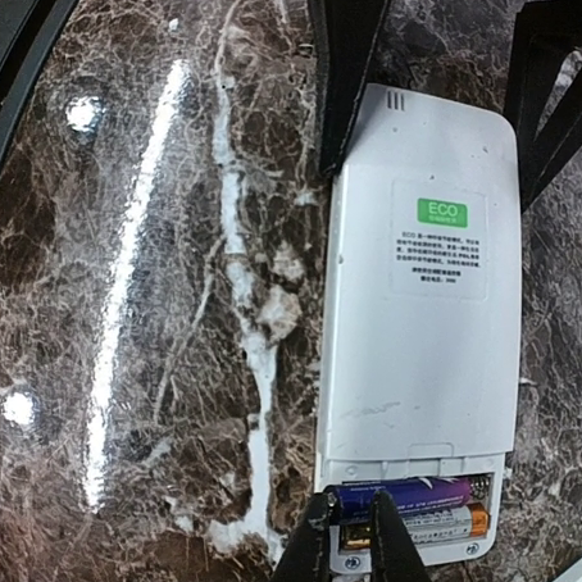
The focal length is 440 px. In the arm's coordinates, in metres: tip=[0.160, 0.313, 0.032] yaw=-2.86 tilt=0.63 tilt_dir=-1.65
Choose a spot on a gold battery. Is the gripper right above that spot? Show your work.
Gold battery: at (455, 523)
Where the gripper would land: (346, 504)
Offset right in the image ≈ 0.032 m
Offset up in the image ≈ -0.011 m
Image right, in the arm's axes = (cos(yaw), sin(yaw)) = (cos(-2.86), sin(-2.86)) = (-0.961, -0.278)
Image up, in the arm's axes = (-sin(yaw), cos(yaw)) = (0.278, -0.961)
Move = offset right × image right + offset up × image up = 0.032 × (-0.961, -0.278) + (-0.011) × (0.278, -0.961) = (-0.034, 0.002) m
New position = tip + move = (0.160, 0.313) + (-0.034, 0.002) = (0.126, 0.315) m
Length of the move = √((-0.034)² + 0.002²) = 0.034 m
Lined up (within 0.02 m)? 0.034 ≥ 0.02, so no
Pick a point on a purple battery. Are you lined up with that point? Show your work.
Purple battery: at (415, 496)
Where the gripper would land: (346, 504)
Offset right in the image ≈ 0.019 m
Offset up in the image ≈ 0.000 m
Image right, in the arm's axes = (cos(yaw), sin(yaw)) = (cos(-2.86), sin(-2.86)) = (-0.961, -0.278)
Image up, in the arm's axes = (-sin(yaw), cos(yaw)) = (0.278, -0.961)
Move = offset right × image right + offset up × image up = 0.019 × (-0.961, -0.278) + 0.000 × (0.278, -0.961) = (-0.018, -0.005) m
New position = tip + move = (0.160, 0.313) + (-0.018, -0.005) = (0.142, 0.308) m
Length of the move = √((-0.018)² + (-0.005)²) = 0.019 m
Lined up (within 0.02 m)? 0.019 < 0.02, so yes
